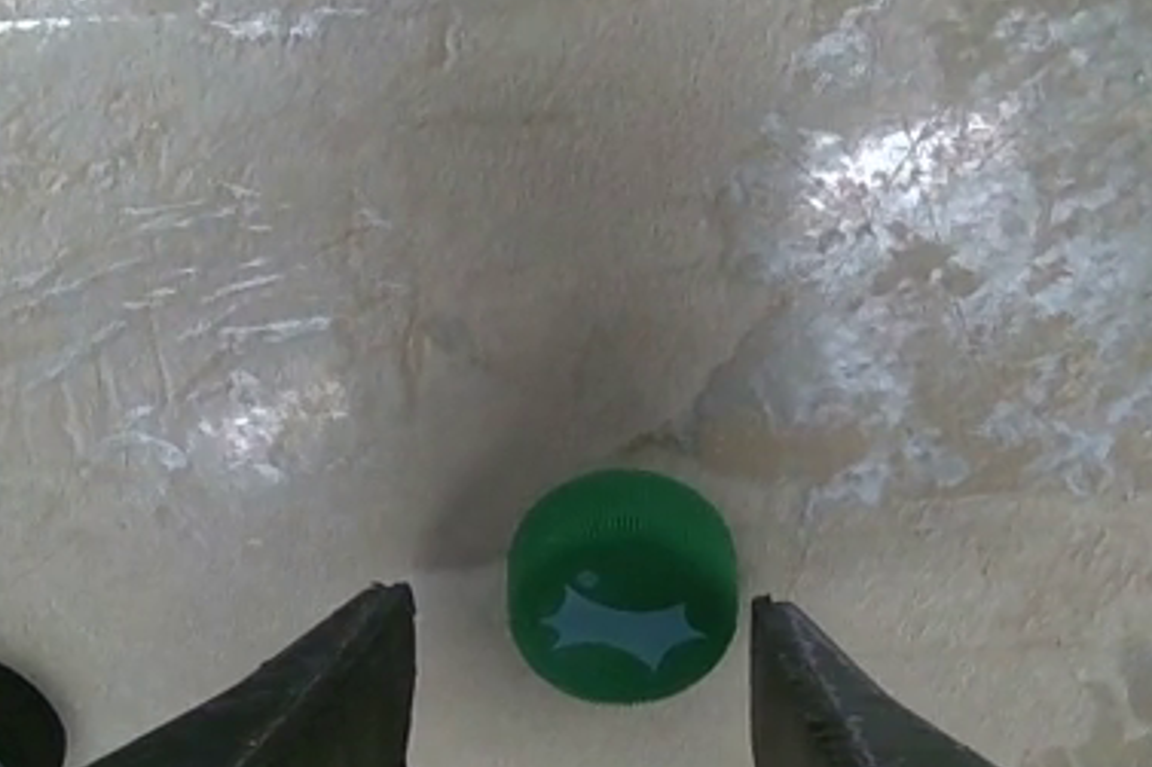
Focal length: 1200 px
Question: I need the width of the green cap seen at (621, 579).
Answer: 3 centimeters

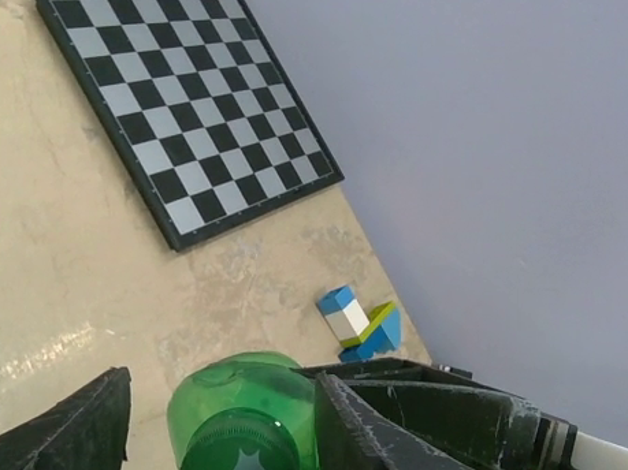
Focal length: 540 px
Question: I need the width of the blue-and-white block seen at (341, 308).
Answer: 5 centimeters

